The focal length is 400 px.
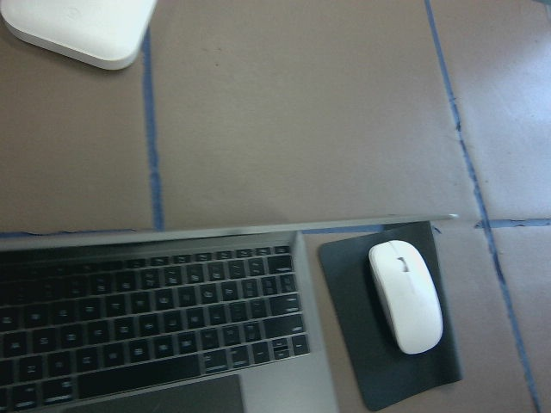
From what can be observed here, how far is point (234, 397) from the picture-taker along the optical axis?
0.34 meters

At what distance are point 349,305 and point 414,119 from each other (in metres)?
0.26

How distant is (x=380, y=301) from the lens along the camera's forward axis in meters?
0.41

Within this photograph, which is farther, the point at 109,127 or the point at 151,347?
the point at 109,127

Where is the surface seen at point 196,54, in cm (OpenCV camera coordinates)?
(-8.5, -16.6, 43.0)

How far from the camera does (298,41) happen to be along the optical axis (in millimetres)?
486

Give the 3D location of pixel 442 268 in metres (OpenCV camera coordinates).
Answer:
(0.189, 0.068, 0.456)

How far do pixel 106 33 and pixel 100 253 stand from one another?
0.22m

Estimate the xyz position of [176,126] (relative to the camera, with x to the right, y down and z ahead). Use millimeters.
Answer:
(-99, -81, 396)

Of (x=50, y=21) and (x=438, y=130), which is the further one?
(x=438, y=130)

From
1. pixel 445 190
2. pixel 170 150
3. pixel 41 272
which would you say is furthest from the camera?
pixel 445 190

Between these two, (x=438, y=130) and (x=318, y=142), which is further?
(x=438, y=130)

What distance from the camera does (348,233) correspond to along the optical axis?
0.43 metres

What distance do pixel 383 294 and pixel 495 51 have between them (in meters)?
0.46

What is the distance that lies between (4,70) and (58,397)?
28.2 cm

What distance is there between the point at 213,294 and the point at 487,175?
1.294ft

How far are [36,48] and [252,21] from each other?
231 mm

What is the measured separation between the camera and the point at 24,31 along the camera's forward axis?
362 millimetres

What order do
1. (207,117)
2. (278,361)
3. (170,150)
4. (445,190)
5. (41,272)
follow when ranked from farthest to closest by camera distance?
(445,190) > (207,117) > (170,150) > (278,361) > (41,272)

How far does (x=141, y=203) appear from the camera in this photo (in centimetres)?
36.2

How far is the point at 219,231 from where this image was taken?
0.37m

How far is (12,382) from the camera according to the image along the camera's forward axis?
288 millimetres

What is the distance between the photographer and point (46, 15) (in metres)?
0.37
